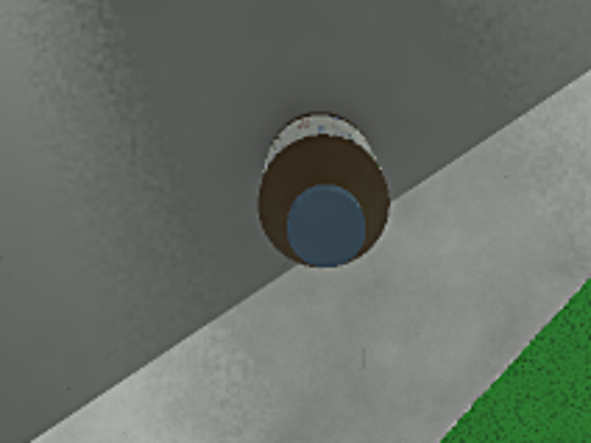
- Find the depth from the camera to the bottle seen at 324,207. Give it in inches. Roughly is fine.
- 12 inches, roughly.
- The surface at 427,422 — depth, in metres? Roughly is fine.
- It's about 0.49 metres away.
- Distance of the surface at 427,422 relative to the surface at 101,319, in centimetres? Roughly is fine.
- I get 20 centimetres.
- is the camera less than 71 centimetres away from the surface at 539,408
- No.
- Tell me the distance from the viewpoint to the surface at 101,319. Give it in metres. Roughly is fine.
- That's 0.48 metres.
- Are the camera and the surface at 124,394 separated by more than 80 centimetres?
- No.
